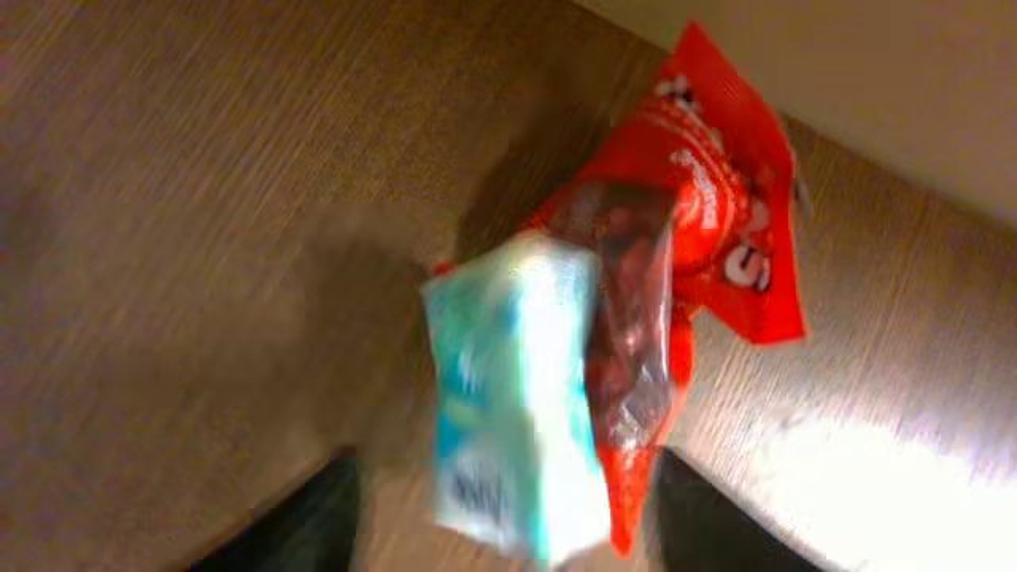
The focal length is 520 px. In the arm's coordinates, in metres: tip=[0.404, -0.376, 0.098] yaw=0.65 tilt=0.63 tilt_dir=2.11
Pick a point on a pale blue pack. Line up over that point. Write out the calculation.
Pale blue pack: at (512, 396)
Where the gripper would land: (489, 445)
Offset right in the image ≈ 0.005 m
Offset up in the image ≈ 0.014 m
Image right, in the arm's axes = (cos(yaw), sin(yaw)) = (cos(0.65), sin(0.65)) = (0.796, 0.605)
Image up, in the arm's axes = (-sin(yaw), cos(yaw)) = (-0.605, 0.796)
Move = offset right × image right + offset up × image up = 0.005 × (0.796, 0.605) + 0.014 × (-0.605, 0.796) = (-0.004, 0.014) m
Goal = tip + move = (0.404, -0.376) + (-0.004, 0.014) = (0.400, -0.362) m
Distance to move = √((-0.004)² + 0.014²) = 0.015 m
Lined up to begin with (within 0.02 m)? 0.015 < 0.02, so yes
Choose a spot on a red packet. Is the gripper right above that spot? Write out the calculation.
Red packet: at (707, 239)
Where the gripper would land: (489, 445)
Offset right in the image ≈ 0.071 m
Offset up in the image ≈ 0.063 m
Image right, in the arm's axes = (cos(yaw), sin(yaw)) = (cos(0.65), sin(0.65)) = (0.796, 0.605)
Image up, in the arm's axes = (-sin(yaw), cos(yaw)) = (-0.605, 0.796)
Move = offset right × image right + offset up × image up = 0.071 × (0.796, 0.605) + 0.063 × (-0.605, 0.796) = (0.018, 0.093) m
Goal = tip + move = (0.404, -0.376) + (0.018, 0.093) = (0.422, -0.283) m
Distance to move = √(0.018² + 0.093²) = 0.095 m
Lined up (within 0.02 m)? 0.095 ≥ 0.02, so no
